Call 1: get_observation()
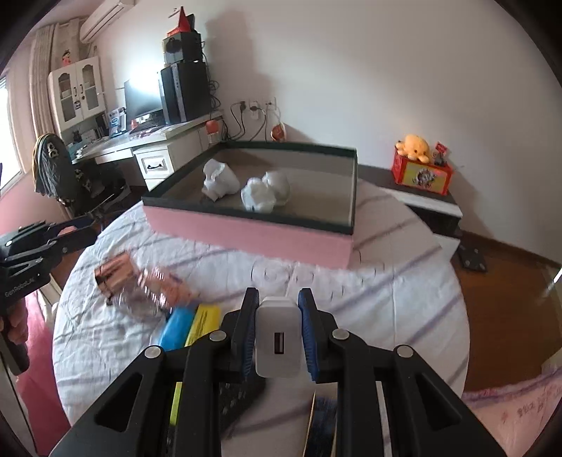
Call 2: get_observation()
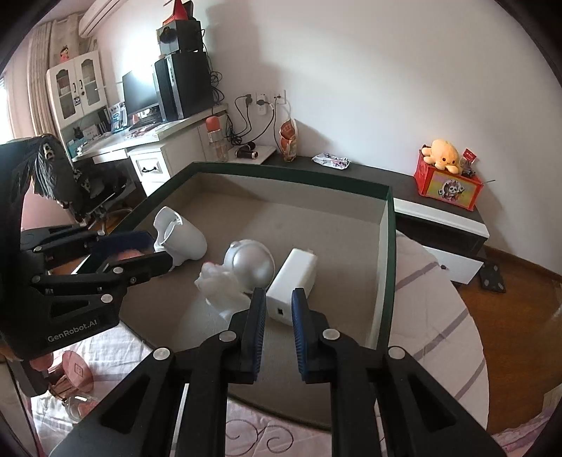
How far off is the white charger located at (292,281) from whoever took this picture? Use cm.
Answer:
Relative to the camera, the white charger located at (292,281) sits at a depth of 15.4 centimetres.
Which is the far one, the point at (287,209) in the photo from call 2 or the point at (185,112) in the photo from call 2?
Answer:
Between the point at (287,209) in the photo from call 2 and the point at (185,112) in the photo from call 2, the one lying at greater depth is the point at (185,112) in the photo from call 2.
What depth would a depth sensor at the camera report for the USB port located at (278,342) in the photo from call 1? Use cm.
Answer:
From where the picture was taken, the USB port located at (278,342) in the photo from call 1 is about 9.2 centimetres away.
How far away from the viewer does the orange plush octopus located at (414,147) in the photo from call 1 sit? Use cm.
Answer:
The orange plush octopus located at (414,147) in the photo from call 1 lies at roughly 84.4 centimetres from the camera.
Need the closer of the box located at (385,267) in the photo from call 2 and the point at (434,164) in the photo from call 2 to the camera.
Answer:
Of the point at (434,164) in the photo from call 2 and the box located at (385,267) in the photo from call 2, the one nearer the lens is the box located at (385,267) in the photo from call 2.
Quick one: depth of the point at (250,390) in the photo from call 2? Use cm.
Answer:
The distance between the camera and the point at (250,390) in the photo from call 2 comes out to 13.3 centimetres.
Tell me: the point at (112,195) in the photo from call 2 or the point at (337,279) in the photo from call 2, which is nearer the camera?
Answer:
Comparing the point at (112,195) in the photo from call 2 and the point at (337,279) in the photo from call 2, the smaller distance from the camera belongs to the point at (337,279) in the photo from call 2.
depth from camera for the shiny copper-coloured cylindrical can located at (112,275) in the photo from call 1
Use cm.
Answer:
The camera sees the shiny copper-coloured cylindrical can located at (112,275) in the photo from call 1 at a depth of 18.5 centimetres.
